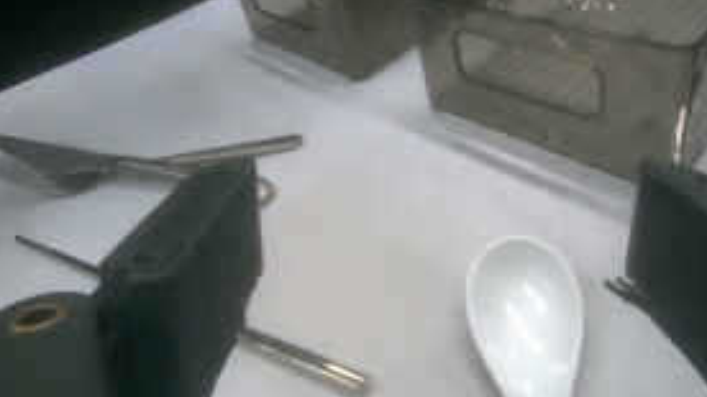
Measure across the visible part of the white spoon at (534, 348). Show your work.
Actual size ≈ 3.4 cm
Endpoints: (480, 348), (577, 348)
Size in pixels = 577 - 480 = 97 px
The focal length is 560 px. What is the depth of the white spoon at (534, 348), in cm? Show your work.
Depth = focal length × actual size / size in pixels = 560 × 3.4 / 97 = 19.6 cm
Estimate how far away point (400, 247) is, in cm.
26.1
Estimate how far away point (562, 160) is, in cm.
28.6
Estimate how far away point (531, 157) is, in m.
0.293
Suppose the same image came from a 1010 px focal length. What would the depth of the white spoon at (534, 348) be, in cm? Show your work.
Depth = focal length × actual size / size in pixels = 1010 × 3.4 / 97 = 35.4 cm
